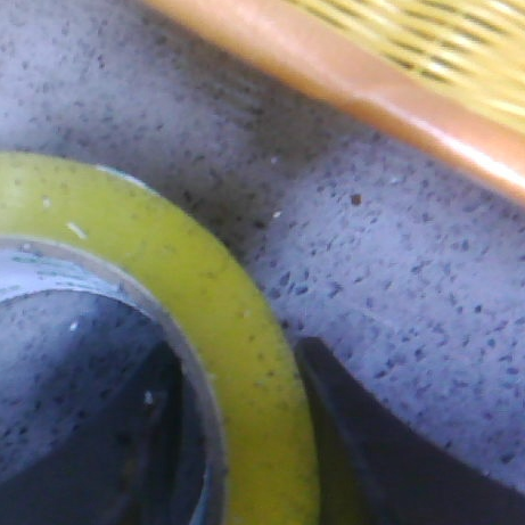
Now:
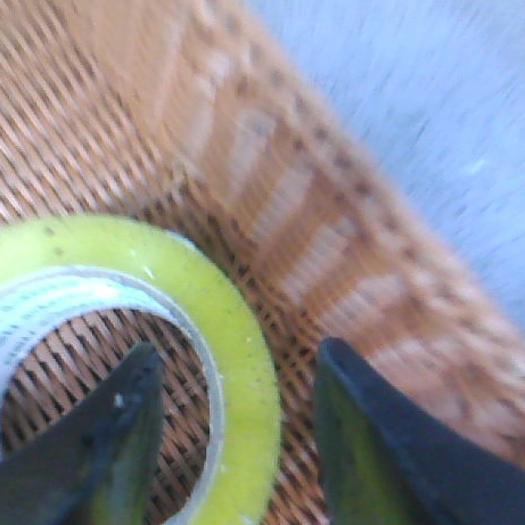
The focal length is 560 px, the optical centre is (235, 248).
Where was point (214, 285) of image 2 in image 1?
moved
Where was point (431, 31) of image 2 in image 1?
out of view
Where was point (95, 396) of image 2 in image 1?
on the gripper
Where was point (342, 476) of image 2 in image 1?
on the gripper
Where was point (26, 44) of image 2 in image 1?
out of view
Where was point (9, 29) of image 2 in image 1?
out of view
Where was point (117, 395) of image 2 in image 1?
on the gripper
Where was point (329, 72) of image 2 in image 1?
out of view
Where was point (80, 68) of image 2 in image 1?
out of view
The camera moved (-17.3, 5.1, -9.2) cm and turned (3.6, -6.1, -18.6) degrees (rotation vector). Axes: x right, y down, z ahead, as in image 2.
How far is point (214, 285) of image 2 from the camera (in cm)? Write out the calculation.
Same point in image 1: it moved, so can't triangulate
Depth: about 15.8 cm
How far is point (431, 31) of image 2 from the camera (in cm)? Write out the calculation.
Same point in image 1: out of view, so can't triangulate
Depth: about 25.1 cm
